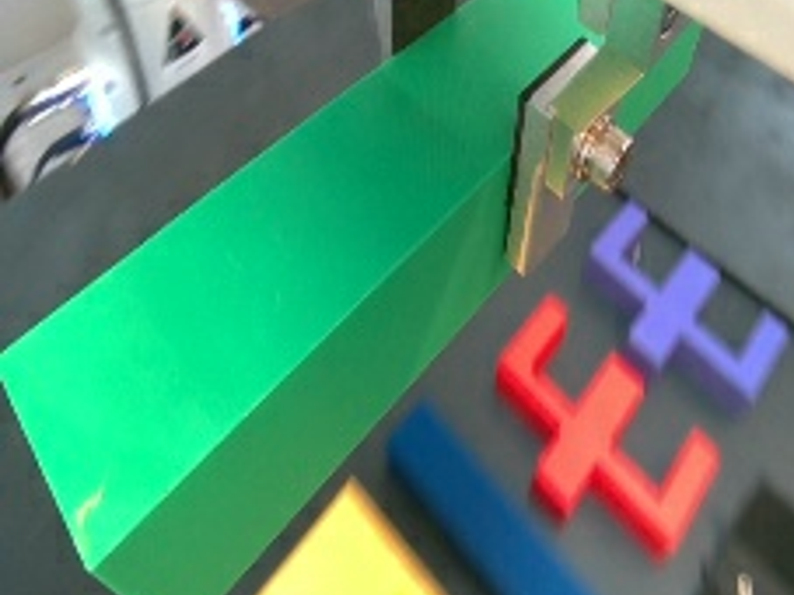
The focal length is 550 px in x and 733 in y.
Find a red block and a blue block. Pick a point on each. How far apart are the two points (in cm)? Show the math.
Red block: pixel (582, 453), depth ≈ 39.5 cm
Blue block: pixel (522, 572), depth ≈ 34.9 cm
Offset across the image ≈ 6.8 cm
Depth offset = 39.5 - 34.9 = 4.6 cm
Straight-line distance = √(offset across the image² + depth offset²) = √(6.8² + 4.6²) = 8.2 cm
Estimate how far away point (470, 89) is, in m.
0.145
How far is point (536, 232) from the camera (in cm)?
14.2
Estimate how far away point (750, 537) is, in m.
0.386
